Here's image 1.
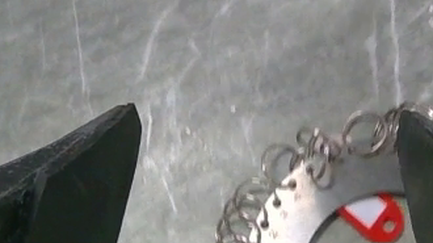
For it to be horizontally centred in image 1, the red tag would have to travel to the left.
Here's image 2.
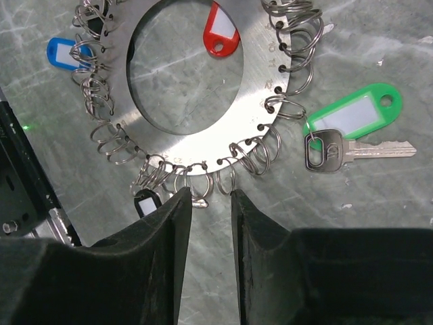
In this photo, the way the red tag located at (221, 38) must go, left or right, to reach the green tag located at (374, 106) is right.
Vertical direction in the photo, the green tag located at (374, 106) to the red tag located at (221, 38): up.
